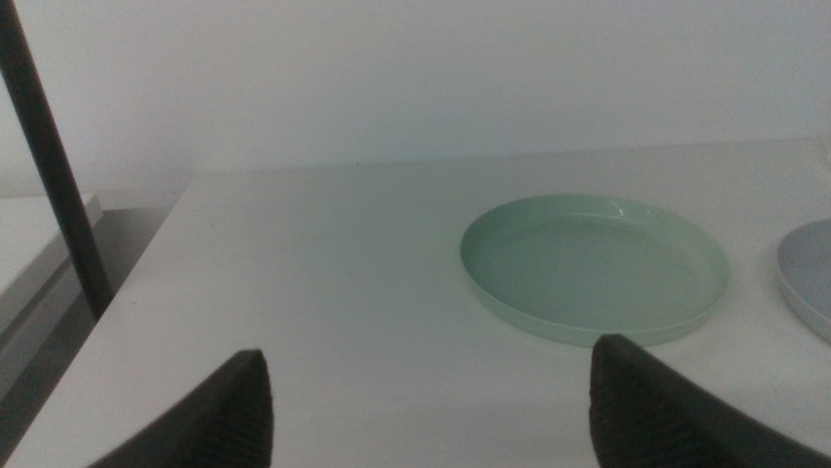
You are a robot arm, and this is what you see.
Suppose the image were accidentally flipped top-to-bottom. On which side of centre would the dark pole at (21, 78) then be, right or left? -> left
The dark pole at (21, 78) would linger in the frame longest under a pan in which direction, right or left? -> left
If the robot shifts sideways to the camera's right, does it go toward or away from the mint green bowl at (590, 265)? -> toward
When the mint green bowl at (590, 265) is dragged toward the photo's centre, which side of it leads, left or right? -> left
